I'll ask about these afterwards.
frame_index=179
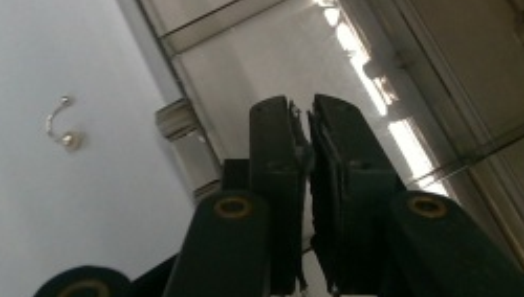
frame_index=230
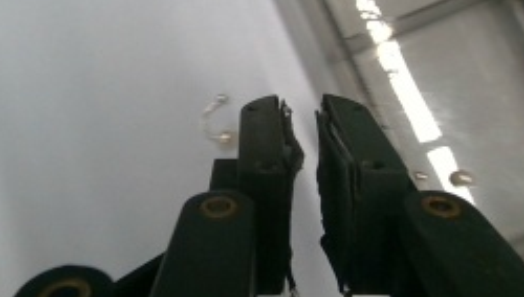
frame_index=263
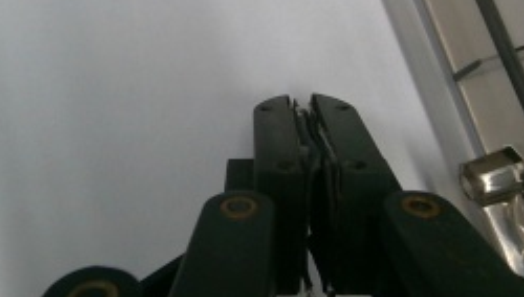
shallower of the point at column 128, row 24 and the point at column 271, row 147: The point at column 271, row 147.
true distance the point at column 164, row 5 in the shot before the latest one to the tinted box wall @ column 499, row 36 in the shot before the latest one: 11 centimeters.
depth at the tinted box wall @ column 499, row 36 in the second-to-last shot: 14 centimeters.
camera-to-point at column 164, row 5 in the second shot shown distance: 15 centimeters.
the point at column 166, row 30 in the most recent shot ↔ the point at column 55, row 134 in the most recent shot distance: 4 centimeters.
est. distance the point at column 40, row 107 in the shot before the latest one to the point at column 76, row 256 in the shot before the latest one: 5 centimeters.
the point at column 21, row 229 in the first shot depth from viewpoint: 14 centimeters.
